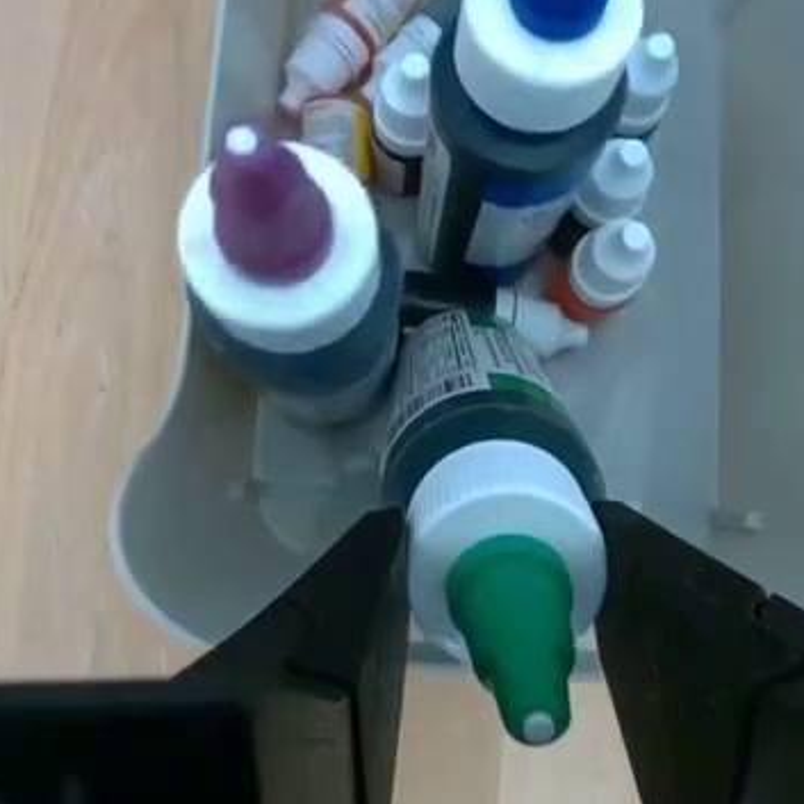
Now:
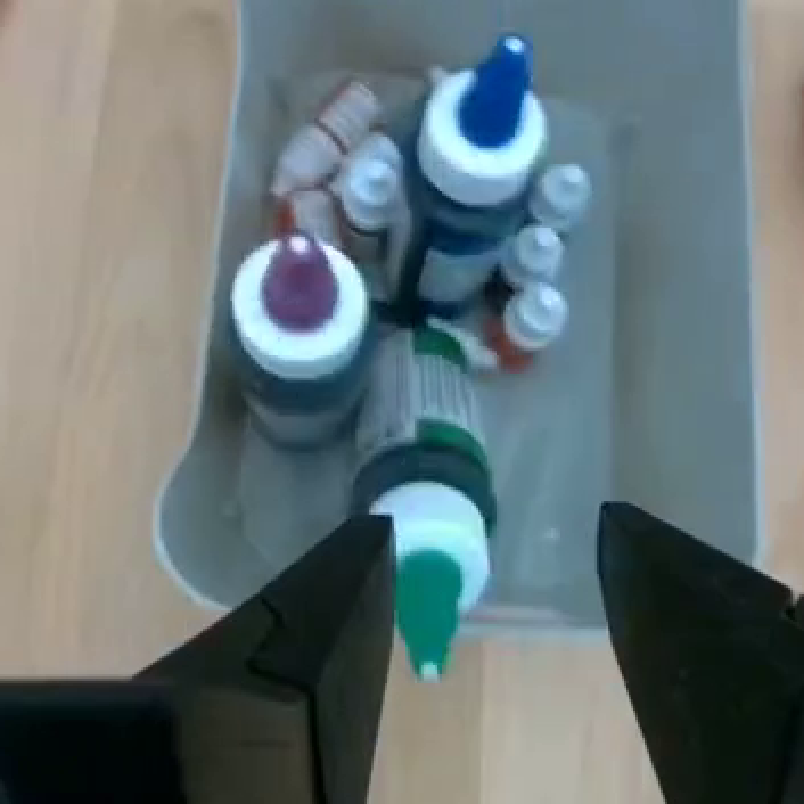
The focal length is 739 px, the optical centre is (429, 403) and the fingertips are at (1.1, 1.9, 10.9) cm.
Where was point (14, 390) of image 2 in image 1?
out of view
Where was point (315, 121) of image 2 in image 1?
[335, 7]
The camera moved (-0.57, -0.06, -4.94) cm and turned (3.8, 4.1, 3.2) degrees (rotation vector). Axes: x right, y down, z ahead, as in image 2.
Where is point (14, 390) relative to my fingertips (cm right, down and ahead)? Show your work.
In image 1: out of view, so can't triangulate
Estimated depth ≈ 23.1 cm
Right of the camera = (x − centre x) × depth / focal length = (14 − 429) × 23.1 / 739 = -13.0 cm
Down from the camera = (y − centre y) × depth / focal length = (390 − 403) × 23.1 / 739 = -0.4 cm
From the fingertips = (right, down, depth) − fingertips = (-13.0, -0.4, 23.1) − (1.1, 1.9, 10.9) = (-14.1, -2.3, 12.2) cm
Between the fingers? no
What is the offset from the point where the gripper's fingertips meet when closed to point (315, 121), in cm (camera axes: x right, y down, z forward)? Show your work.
In image 1: (335, 7)
Lens distortion: small
Without the rotation = (335, 7) rotated by (-3.8, -4.1, -3.2) degrees = (264, 71)
Shift in x = 264 − 315 = -51 px
Pixels from centre = 264 − 429 = -165 px
Depth = (focal length × move right − pixels from centre × move ahead) / shift = (739 × (-0.57) − (-165) × (-4.94)) / (-51) = (-421.23 − 815.1) / (-51) = -1236.33 / (-51) = 24.2 cm
Right of the camera = (x − centre x) × depth / focal length = (315 − 429) × 24.2 / 739 = -3.7 cm
Down from the camera = (y − centre y) × depth / focal length = (121 − 403) × 24.2 / 739 = -9.2 cm
From the fingertips = (right, down, depth) − fingertips = (-3.7, -9.2, 24.2) − (1.1, 1.9, 10.9) = (-4.8, -11.1, 13.3) cm
Between the fingers? no
